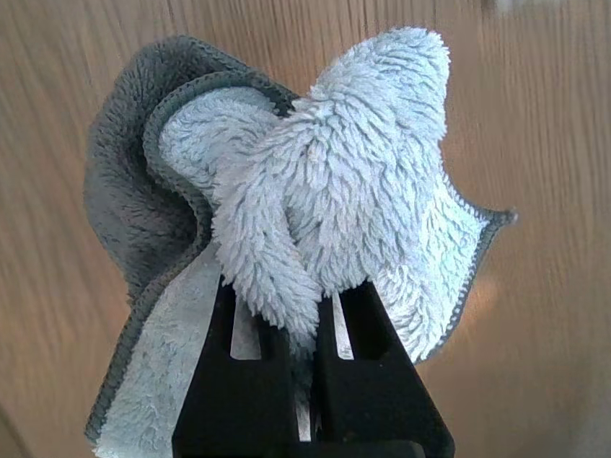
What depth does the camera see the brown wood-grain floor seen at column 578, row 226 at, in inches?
14.0 in from the camera.
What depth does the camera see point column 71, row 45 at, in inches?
9.9 in from the camera.
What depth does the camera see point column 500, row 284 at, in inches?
14.6 in from the camera.
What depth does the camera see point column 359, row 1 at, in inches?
10.5 in from the camera.
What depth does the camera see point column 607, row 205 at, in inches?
13.8 in from the camera.
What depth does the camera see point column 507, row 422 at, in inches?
17.5 in from the camera.
